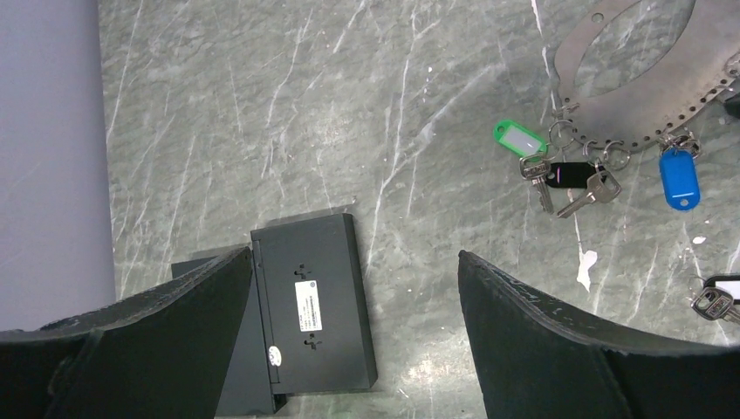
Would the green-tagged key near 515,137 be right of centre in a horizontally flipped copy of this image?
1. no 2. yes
1

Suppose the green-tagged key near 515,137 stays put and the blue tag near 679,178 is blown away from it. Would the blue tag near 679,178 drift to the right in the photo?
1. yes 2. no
1

